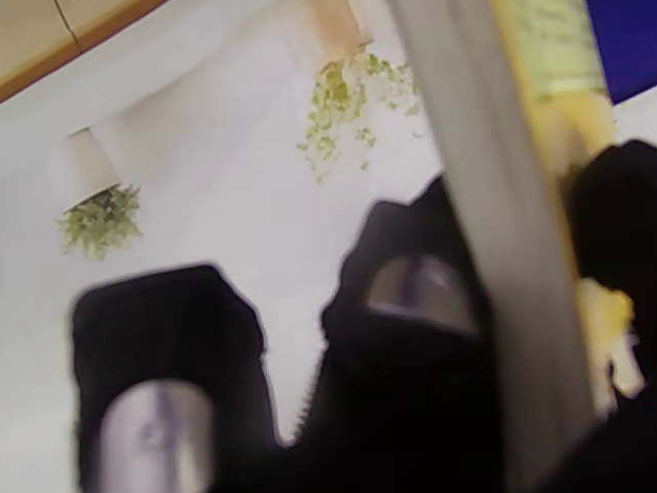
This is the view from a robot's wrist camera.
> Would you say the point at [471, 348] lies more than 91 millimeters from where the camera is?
no
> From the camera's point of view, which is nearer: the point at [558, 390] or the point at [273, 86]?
point at [558, 390]
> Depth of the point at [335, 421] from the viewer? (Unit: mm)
74
